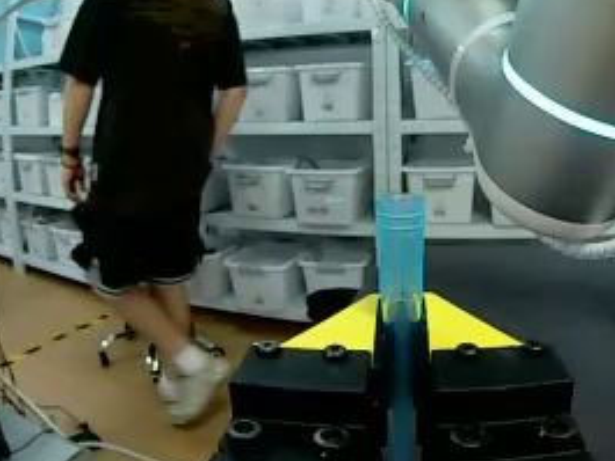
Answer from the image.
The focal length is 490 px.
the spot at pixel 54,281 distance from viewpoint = 289 centimeters.
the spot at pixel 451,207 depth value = 185 centimeters.
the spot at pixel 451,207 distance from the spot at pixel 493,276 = 131 centimeters.
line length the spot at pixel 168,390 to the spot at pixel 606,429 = 146 centimeters.
